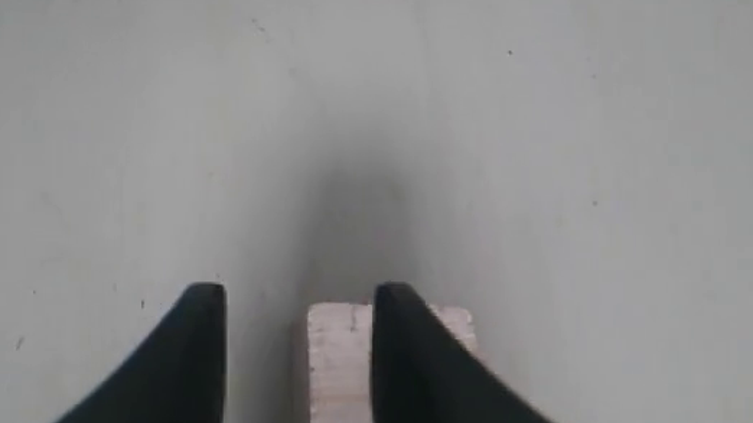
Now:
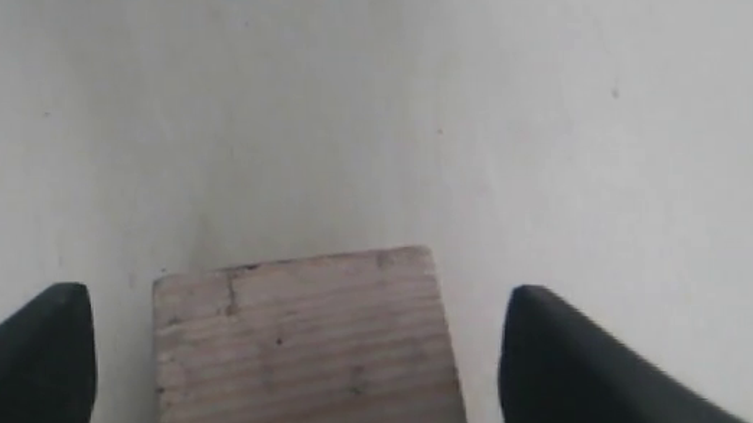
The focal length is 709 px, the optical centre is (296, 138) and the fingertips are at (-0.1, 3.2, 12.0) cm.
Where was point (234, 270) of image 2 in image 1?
[354, 304]
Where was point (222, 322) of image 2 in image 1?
[348, 334]
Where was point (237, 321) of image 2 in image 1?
[356, 335]
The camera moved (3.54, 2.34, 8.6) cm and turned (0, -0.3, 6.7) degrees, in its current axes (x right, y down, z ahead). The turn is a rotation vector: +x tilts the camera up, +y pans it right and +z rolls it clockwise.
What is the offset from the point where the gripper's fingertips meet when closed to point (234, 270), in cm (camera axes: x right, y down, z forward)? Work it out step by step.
In image 1: (354, 304)
Lens distortion: small
With the camera's turn undone = (354, 304) rotated by (0, 0.3, -6.7) degrees = (377, 296)
Shift in x = 377 − 234 = 143 px
Pixels from centre = 377 − 296 = 81 px
Depth = (focal length × move right − pixels from centre × move ahead) / shift = (709 × 3.54 − 81 × 8.6) / 143 = (2509.86 − 696.6) / 143 = 1813.26 / 143 = 12.7 cm
Right of the camera = (x − centre x) × depth / focal length = (234 − 296) × 12.7 / 709 = -1.1 cm
Down from the camera = (y − centre y) × depth / focal length = (270 − 138) × 12.7 / 709 = 2.4 cm
From the fingertips = (right, down, depth) − fingertips = (-1.1, 2.4, 12.7) − (-0.1, 3.2, 12.0) = (-1.0, -0.8, 0.7) cm
Between the fingers? maybe
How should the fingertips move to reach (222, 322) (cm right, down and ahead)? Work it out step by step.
In image 1: (348, 334)
Lens distortion: small
With the camera's turn undone = (348, 334) rotated by (0, 0.3, -6.7) degrees = (374, 326)
Shift in x = 374 − 222 = 152 px
Pixels from centre = 374 − 296 = 78 px
Depth = (focal length × move right − pixels from centre × move ahead) / shift = (709 × 3.54 − 78 × 8.6) / 152 = (2509.86 − 670.8) / 152 = 1839.06 / 152 = 12.1 cm
Right of the camera = (x − centre x) × depth / focal length = (222 − 296) × 12.1 / 709 = -1.3 cm
Down from the camera = (y − centre y) × depth / focal length = (322 − 138) × 12.1 / 709 = 3.1 cm
From the fingertips = (right, down, depth) − fingertips = (-1.3, 3.1, 12.1) − (-0.1, 3.2, 12.0) = (-1.2, -0.1, 0.1) cm
Between the fingers? yes
